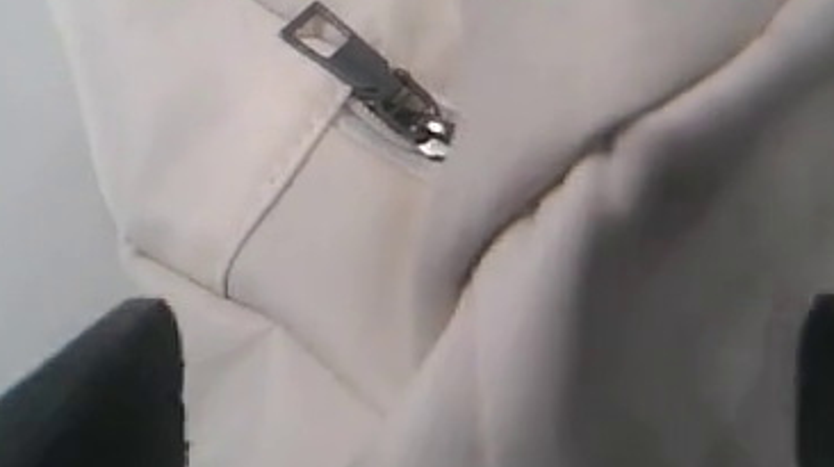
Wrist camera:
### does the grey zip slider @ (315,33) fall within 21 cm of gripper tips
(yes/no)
Yes

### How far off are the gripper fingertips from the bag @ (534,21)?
It's 0.040 m.

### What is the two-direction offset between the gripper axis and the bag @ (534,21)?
You'd move 0.005 m to the right and 0.033 m up.

